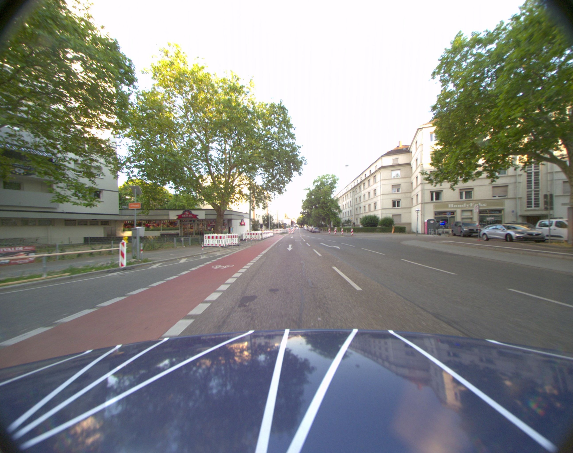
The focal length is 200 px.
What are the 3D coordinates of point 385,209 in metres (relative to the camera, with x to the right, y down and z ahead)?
(20.07, -4.00, 41.21)

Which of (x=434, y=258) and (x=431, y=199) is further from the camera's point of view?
(x=431, y=199)

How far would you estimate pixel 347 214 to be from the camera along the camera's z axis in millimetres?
71709

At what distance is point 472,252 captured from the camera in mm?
12044

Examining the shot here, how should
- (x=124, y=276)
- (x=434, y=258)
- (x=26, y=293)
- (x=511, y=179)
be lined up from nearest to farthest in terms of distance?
(x=26, y=293), (x=124, y=276), (x=434, y=258), (x=511, y=179)

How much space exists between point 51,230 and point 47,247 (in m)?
3.87

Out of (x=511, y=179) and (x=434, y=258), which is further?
(x=511, y=179)

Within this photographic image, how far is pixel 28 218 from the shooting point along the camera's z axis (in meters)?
18.3

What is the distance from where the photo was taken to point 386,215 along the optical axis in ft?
135

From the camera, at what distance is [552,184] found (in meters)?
25.4

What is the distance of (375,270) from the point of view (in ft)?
24.2

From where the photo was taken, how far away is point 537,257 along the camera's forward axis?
1012cm

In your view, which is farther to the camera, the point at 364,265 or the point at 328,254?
the point at 328,254

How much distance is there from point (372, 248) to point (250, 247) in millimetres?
10134

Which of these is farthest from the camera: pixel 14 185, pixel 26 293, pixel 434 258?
pixel 14 185

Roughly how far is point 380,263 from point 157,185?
82.7 ft

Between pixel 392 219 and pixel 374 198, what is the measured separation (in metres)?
11.8

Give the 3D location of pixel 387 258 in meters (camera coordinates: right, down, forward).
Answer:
(5.08, 1.50, 10.28)

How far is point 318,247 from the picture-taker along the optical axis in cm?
1555

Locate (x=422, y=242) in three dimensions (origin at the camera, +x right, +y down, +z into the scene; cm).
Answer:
(1224, 123, 1830)

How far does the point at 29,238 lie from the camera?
1899 centimetres

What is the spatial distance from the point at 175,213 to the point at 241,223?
11489 millimetres

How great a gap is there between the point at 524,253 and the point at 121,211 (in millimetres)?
37644
